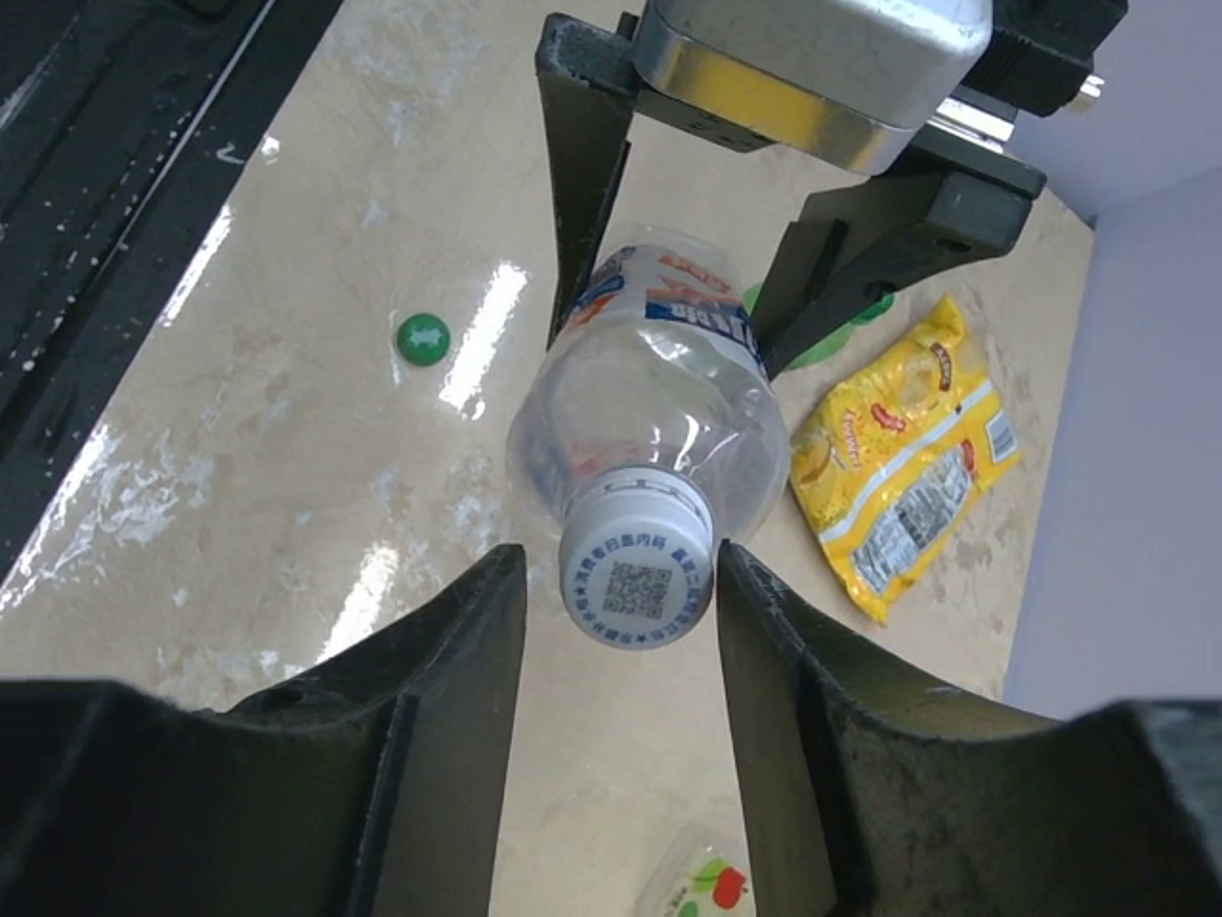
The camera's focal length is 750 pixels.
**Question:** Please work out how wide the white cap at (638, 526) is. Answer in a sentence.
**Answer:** My estimate is 2.8 cm.

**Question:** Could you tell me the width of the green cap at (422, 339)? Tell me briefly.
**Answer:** Roughly 3.1 cm.

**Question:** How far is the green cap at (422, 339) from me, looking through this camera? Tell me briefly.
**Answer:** Estimated at 44.1 cm.

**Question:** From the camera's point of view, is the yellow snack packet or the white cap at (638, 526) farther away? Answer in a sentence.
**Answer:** The yellow snack packet is farther.

